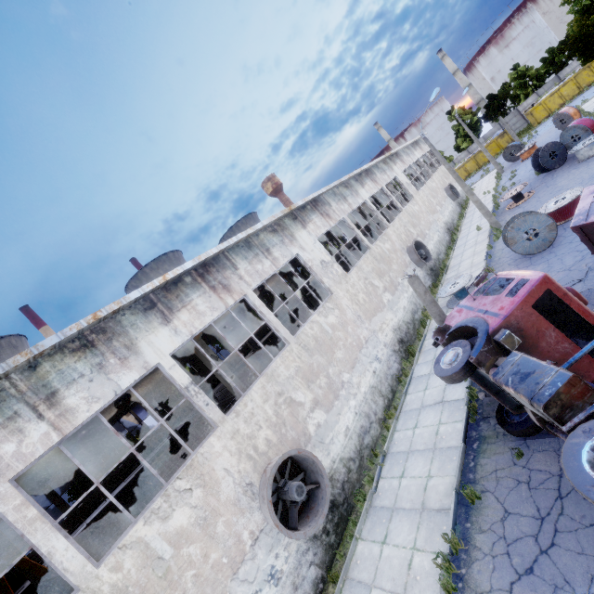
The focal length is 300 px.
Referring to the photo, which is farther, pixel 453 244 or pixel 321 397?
pixel 453 244

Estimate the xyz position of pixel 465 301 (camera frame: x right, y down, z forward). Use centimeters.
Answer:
(532, 13, 938)

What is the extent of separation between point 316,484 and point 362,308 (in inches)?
333

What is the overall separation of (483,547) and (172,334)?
956 centimetres

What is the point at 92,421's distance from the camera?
21.7 metres

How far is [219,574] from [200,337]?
7720 millimetres

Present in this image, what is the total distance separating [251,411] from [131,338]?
169 inches

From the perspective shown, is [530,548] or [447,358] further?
[447,358]

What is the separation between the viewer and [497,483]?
7.47 metres

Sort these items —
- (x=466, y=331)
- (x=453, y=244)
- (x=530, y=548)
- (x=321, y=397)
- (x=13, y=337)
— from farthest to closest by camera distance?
(x=13, y=337) > (x=453, y=244) > (x=321, y=397) > (x=466, y=331) > (x=530, y=548)

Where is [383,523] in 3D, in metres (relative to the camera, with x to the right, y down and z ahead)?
(2.58, 6.75, 8.84)

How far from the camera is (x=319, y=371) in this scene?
39.3 ft

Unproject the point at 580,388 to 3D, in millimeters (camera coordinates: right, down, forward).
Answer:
(4665, 1504, 4887)

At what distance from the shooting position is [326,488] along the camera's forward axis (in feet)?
30.1

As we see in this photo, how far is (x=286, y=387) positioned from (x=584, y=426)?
8009 millimetres

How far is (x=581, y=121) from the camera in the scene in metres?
21.7

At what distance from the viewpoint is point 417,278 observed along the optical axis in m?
9.80

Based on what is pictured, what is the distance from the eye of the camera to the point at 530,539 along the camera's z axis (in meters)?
6.11

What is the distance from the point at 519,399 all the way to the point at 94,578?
938cm

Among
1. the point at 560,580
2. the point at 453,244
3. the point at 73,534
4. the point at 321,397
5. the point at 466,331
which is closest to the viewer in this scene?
the point at 560,580

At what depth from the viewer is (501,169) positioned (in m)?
35.6

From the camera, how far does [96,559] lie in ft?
61.6

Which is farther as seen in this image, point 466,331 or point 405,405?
point 405,405
